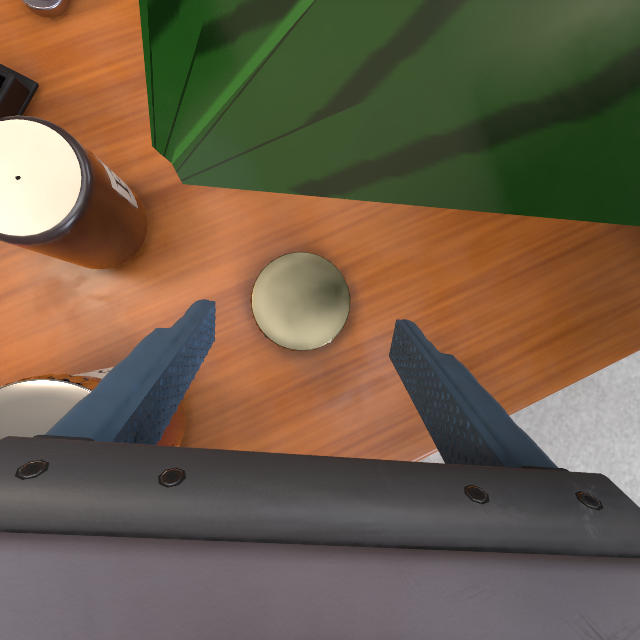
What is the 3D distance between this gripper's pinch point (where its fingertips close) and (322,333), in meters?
0.064

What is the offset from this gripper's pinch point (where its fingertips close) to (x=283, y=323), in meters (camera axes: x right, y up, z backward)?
(-0.019, 0.003, -0.061)

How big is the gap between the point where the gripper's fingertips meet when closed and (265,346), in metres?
0.082

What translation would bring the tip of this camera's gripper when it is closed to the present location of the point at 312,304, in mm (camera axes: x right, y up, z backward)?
(3, 17, -63)

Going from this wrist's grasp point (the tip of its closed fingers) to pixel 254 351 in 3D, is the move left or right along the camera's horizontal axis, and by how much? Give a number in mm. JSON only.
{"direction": "left", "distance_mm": 42}

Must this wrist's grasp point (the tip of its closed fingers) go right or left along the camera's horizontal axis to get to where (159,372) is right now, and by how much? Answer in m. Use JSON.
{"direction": "left", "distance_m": 0.046}

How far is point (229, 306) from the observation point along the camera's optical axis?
0.916 feet

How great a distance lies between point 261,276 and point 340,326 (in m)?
0.069

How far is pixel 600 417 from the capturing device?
0.792 meters

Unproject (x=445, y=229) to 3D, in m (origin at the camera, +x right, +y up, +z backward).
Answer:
(0.102, 0.074, -0.297)

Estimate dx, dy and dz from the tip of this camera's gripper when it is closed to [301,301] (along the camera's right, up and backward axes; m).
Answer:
(-0.006, 0.019, -0.062)

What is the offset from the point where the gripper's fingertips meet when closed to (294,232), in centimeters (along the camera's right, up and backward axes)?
(-1.2, 7.4, -7.7)

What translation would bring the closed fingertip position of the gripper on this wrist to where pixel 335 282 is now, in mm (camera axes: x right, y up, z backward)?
(20, 34, -65)

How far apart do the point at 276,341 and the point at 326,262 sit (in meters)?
0.070

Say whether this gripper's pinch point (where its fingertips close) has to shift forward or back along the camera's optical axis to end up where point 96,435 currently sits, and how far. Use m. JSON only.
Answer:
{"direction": "back", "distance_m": 0.119}

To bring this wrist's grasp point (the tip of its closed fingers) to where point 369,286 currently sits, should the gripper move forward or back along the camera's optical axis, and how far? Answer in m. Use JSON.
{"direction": "forward", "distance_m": 0.082}

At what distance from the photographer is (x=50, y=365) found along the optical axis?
266 millimetres

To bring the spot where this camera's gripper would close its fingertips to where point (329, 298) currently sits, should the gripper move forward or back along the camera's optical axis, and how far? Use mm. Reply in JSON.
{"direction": "forward", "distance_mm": 64}

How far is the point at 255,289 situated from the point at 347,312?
7.0 centimetres

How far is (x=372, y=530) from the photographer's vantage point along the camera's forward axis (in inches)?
2.42
